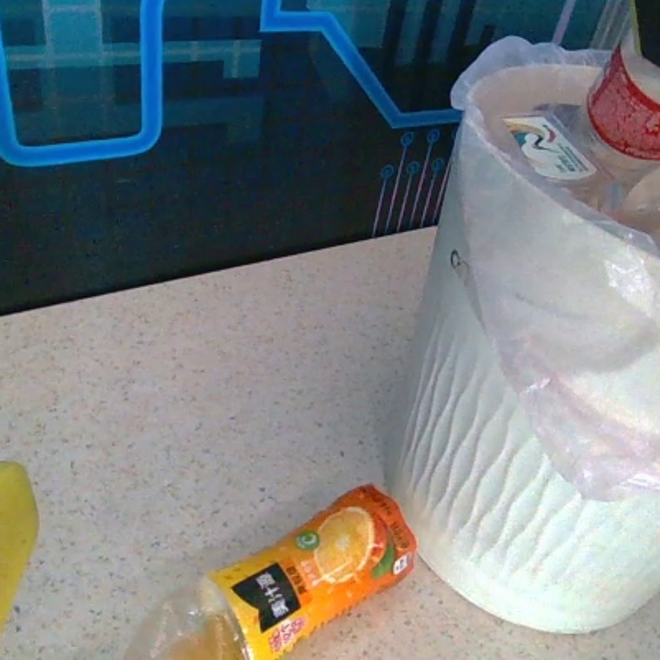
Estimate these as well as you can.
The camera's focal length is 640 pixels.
Trimming the picture strip by strip from its top, does the thin plastic liner at pixel [636, 366] survive longer than the red-labelled bottle at pixel [652, 101]?
yes
Should the operator aim the camera further left or right to frame the whitish bin at pixel [519, 479] in the middle?
right
